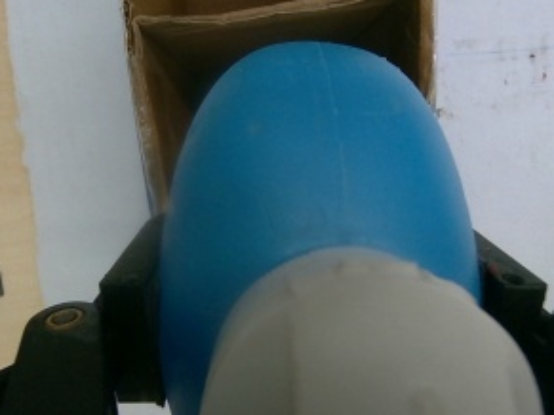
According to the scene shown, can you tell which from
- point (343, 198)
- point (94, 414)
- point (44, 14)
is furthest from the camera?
point (44, 14)

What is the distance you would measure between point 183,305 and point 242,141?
36 mm

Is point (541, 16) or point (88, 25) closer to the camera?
point (88, 25)

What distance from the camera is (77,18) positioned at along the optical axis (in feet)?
0.896

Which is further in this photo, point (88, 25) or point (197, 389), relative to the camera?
point (88, 25)

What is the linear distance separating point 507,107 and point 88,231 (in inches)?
12.53

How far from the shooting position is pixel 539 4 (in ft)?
0.974

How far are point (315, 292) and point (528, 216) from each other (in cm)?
31.5

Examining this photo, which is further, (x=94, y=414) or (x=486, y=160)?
(x=486, y=160)

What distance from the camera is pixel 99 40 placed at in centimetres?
27.5

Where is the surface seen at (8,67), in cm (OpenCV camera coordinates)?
(-19.1, -10.0, 28.4)

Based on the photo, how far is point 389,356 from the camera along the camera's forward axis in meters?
0.057

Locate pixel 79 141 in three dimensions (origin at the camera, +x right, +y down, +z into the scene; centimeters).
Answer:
(-13.9, -4.6, 28.3)

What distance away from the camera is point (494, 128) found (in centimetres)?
30.8

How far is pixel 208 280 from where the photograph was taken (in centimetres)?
7.9

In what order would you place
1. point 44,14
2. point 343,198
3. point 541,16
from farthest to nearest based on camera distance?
point 541,16
point 44,14
point 343,198

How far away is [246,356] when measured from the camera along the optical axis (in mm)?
61

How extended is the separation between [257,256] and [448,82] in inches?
10.87

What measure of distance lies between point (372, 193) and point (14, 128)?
0.989ft

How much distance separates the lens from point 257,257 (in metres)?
0.076

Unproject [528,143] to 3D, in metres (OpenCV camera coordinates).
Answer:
(0.185, -0.047, 0.311)

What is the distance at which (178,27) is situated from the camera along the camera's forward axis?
0.136 m
